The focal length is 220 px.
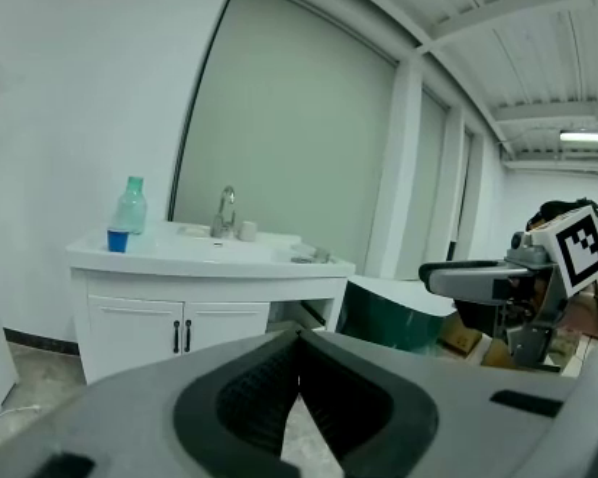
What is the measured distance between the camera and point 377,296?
43.37 inches

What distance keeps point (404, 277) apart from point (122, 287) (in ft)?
8.02

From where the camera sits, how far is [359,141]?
5.324ft

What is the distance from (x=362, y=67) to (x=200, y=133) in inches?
57.96

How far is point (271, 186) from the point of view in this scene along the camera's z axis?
1344 mm

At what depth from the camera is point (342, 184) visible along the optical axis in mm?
1619

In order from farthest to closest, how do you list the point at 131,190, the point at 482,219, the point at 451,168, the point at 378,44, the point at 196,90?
the point at 482,219, the point at 451,168, the point at 378,44, the point at 196,90, the point at 131,190

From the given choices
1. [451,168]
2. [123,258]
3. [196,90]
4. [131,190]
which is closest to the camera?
[123,258]

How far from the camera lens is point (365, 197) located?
1.76m

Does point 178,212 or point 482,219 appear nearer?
point 178,212

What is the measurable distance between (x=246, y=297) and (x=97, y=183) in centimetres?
88.8

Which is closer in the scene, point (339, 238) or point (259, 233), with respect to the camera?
point (259, 233)

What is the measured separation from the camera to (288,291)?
80.8 centimetres

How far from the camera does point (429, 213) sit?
90.27 inches

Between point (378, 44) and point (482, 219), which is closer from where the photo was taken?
point (378, 44)

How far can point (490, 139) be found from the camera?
8.401 feet

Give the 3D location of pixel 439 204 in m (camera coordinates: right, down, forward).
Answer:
(1.659, -0.384, 2.304)

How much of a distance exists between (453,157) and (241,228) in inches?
100.64

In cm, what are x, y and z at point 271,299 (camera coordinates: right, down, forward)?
(-9.9, 22.0, 77.9)

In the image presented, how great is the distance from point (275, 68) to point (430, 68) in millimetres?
1741

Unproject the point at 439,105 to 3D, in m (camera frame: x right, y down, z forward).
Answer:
(1.711, -1.596, 2.100)

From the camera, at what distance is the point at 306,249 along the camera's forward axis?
107.7 cm

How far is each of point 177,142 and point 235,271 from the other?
2.432ft
